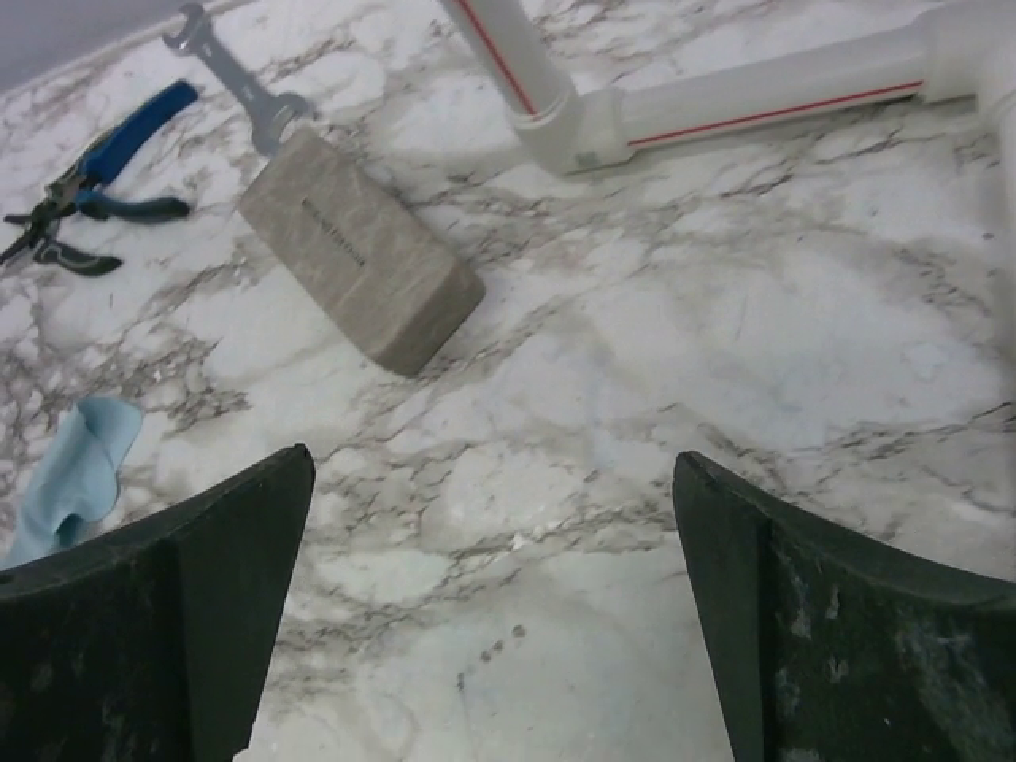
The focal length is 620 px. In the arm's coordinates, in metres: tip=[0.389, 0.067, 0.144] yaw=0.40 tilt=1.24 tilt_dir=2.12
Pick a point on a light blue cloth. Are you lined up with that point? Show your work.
Light blue cloth: pixel (72, 492)
Where the gripper would land if lowered vertically: (625, 525)
Gap right in the picture ≈ -0.354 m
Gap up in the picture ≈ 0.039 m
Picture right, in the arm's axes = (cos(yaw), sin(yaw)) = (cos(0.40), sin(0.40)) = (0.921, 0.389)
Picture up, in the arm's axes = (-sin(yaw), cos(yaw)) = (-0.389, 0.921)
Move = gap right × picture right + gap up × picture up = -0.354 × (0.921, 0.389) + 0.039 × (-0.389, 0.921) = (-0.341, -0.102) m
Target = tip + move = (0.389, 0.067) + (-0.341, -0.102) = (0.048, -0.035) m
Distance to move = √((-0.341)² + (-0.102)²) = 0.356 m
Lined up (within 0.02 m)? 0.356 ≥ 0.02, so no
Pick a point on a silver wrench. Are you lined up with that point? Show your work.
Silver wrench: pixel (270, 111)
Where the gripper would land if lowered vertically: (625, 525)
Gap right in the picture ≈ -0.223 m
Gap up in the picture ≈ 0.293 m
Picture right, in the arm's axes = (cos(yaw), sin(yaw)) = (cos(0.40), sin(0.40)) = (0.921, 0.389)
Picture up, in the arm's axes = (-sin(yaw), cos(yaw)) = (-0.389, 0.921)
Move = gap right × picture right + gap up × picture up = -0.223 × (0.921, 0.389) + 0.293 × (-0.389, 0.921) = (-0.319, 0.183) m
Target = tip + move = (0.389, 0.067) + (-0.319, 0.183) = (0.070, 0.250) m
Distance to move = √((-0.319)² + 0.183²) = 0.368 m
Lined up (within 0.02 m)? 0.368 ≥ 0.02, so no
